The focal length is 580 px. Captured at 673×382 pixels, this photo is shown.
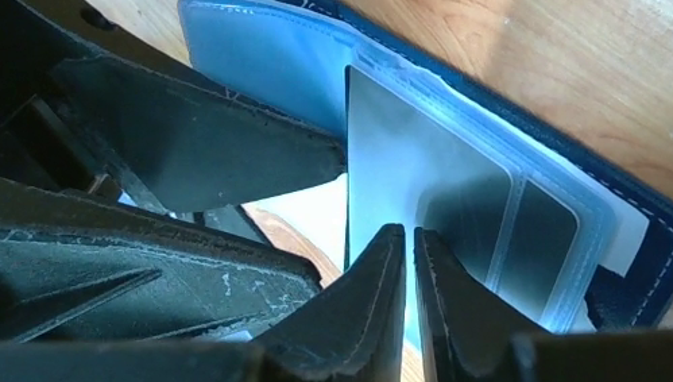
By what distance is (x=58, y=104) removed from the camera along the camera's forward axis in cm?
17.7

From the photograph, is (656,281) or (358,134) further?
(358,134)

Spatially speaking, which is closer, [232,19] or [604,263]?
[604,263]

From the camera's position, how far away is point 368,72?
142 millimetres

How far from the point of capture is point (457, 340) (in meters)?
0.073

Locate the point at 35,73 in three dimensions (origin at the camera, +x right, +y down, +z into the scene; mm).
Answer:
(-82, -33, 171)

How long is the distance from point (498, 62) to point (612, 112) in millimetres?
27

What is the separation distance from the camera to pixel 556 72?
0.335ft

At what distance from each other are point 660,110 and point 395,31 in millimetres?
66

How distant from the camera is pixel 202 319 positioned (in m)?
0.143

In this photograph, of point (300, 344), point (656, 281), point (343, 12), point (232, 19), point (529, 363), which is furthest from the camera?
point (232, 19)

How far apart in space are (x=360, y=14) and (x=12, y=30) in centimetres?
9.3

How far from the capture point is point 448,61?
0.411ft

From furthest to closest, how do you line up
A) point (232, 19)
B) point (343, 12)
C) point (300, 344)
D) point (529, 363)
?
1. point (232, 19)
2. point (343, 12)
3. point (300, 344)
4. point (529, 363)

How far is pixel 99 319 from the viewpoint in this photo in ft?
0.479

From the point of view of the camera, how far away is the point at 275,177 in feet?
0.587

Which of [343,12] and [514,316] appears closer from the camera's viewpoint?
[514,316]

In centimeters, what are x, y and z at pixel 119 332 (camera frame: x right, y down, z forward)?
(-5.1, 3.4, 14.9)

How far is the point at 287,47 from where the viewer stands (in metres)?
0.159

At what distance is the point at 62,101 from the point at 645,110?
0.155m

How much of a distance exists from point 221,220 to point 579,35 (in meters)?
0.252

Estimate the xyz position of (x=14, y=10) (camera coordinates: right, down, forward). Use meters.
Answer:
(-0.082, -0.047, 0.159)

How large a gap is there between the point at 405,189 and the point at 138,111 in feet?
0.261
